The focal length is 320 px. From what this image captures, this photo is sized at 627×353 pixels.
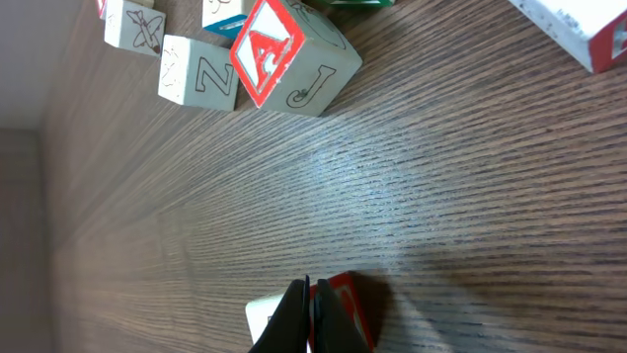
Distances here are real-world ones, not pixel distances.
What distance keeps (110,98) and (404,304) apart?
0.343 meters

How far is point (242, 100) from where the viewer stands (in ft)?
0.549

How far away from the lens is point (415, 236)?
0.345ft

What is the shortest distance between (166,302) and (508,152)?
0.250m

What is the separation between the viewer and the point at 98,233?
1.218 feet

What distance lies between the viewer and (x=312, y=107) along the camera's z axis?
12.4 cm

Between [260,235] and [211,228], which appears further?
[211,228]

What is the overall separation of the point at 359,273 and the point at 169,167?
170 mm

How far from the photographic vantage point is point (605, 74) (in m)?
0.073

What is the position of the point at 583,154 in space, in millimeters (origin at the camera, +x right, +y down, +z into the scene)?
(64, -5, 76)

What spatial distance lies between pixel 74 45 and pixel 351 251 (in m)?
0.491

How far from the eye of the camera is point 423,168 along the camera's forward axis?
103 millimetres

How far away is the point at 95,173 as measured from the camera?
369mm

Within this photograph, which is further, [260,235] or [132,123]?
[132,123]

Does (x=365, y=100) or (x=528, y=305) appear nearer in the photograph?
(x=528, y=305)

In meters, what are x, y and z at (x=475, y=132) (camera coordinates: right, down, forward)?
(0.046, -0.013, 0.092)

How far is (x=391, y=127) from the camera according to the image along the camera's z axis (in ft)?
0.360

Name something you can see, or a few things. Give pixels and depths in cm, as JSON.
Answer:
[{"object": "cube", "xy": [274, 48], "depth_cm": 10.3}]
